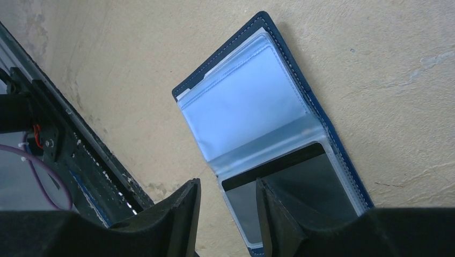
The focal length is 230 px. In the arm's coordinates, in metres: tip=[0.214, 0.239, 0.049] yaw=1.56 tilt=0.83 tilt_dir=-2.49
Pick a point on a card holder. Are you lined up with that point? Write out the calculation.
Card holder: at (259, 124)
Where the gripper would land if lowered vertically: (249, 161)
Gap right in the image ≈ 0.008 m
Gap up in the image ≈ 0.028 m
Image right, in the arm's axes = (cos(yaw), sin(yaw)) = (cos(1.56), sin(1.56)) = (0.011, 1.000)
Image up, in the arm's axes = (-sin(yaw), cos(yaw)) = (-1.000, 0.011)
Move = gap right * image right + gap up * image up = 0.008 * (0.011, 1.000) + 0.028 * (-1.000, 0.011) = (-0.028, 0.008) m
Goal = tip + move = (0.214, 0.239) + (-0.028, 0.008) = (0.186, 0.247) m
Length of the move = sqrt((-0.028)^2 + 0.008^2) = 0.029 m
Lined up (within 0.02 m)? 0.029 >= 0.02, so no
